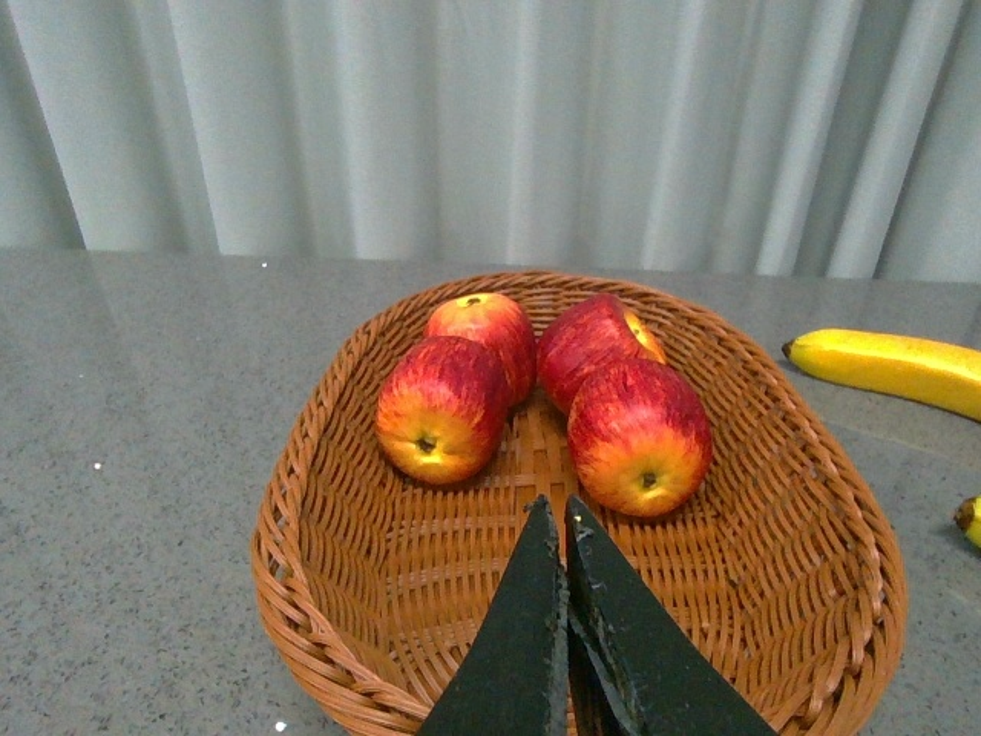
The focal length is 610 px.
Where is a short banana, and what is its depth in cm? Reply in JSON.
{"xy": [928, 371], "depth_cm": 39.7}
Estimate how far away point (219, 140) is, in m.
0.57
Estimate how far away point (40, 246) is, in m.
0.66
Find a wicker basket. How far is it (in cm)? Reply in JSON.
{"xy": [379, 566], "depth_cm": 26.1}
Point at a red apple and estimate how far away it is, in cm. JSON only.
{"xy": [492, 321], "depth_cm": 33.7}
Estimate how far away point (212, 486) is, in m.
0.33
